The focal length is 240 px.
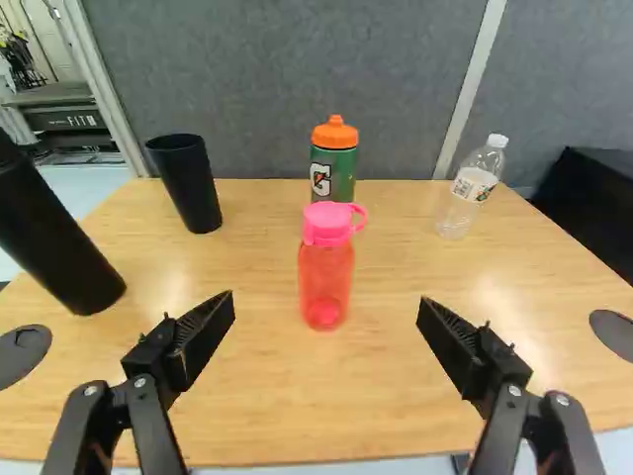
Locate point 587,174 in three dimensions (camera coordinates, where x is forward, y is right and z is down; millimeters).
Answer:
(602, 697, -192)

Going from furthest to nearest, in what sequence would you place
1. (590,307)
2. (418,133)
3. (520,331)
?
(418,133) > (590,307) > (520,331)

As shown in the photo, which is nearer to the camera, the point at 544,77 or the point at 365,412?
the point at 365,412

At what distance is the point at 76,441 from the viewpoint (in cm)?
7.8

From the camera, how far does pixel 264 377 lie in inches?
10.77

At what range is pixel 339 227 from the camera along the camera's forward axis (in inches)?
8.62

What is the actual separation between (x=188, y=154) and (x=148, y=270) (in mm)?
204

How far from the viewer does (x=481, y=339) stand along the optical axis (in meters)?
0.12

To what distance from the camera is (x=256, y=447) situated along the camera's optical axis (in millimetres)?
225

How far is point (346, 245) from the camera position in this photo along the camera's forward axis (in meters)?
0.24

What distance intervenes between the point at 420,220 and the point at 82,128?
3.19 metres

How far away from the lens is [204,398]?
0.840 feet

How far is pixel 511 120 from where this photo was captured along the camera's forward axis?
0.62m

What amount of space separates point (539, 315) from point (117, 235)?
0.76m

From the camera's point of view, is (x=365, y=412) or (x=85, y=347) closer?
(x=365, y=412)

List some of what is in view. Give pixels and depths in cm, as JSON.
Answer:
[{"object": "pink bottle", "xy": [324, 268], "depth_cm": 24.2}]

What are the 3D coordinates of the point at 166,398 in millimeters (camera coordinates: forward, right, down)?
(107, -73, 70)

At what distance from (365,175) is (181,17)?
54.1 cm
